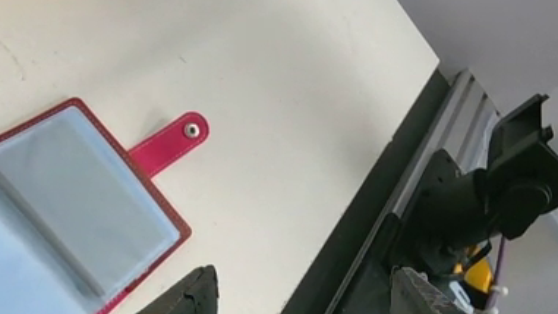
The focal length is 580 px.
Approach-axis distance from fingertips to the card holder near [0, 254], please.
6.9 centimeters.
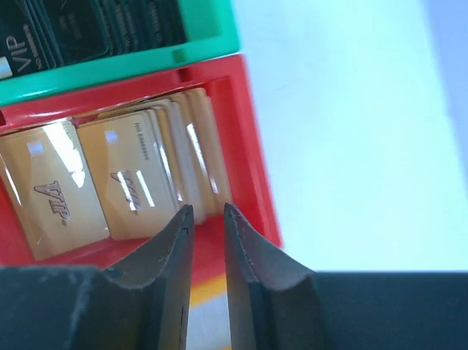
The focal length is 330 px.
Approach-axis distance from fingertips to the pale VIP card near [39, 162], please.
6.2 centimeters.
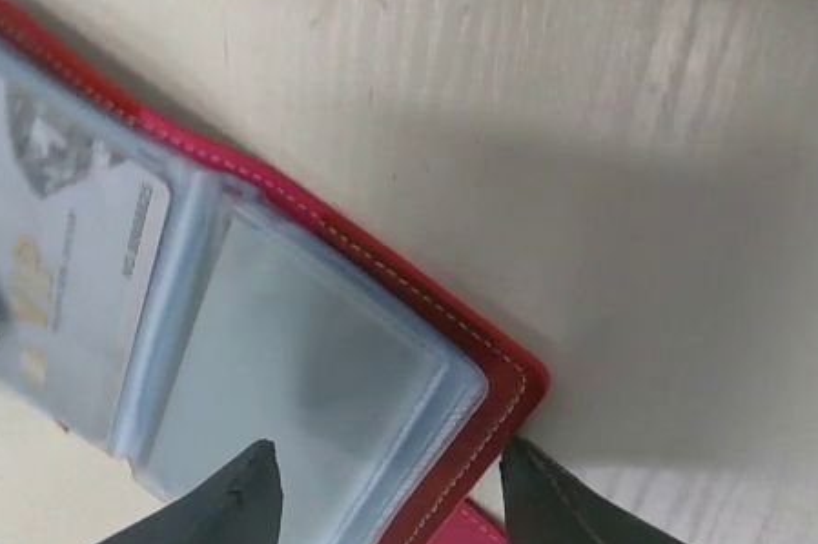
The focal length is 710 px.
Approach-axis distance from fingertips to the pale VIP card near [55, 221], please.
5.1 centimeters.
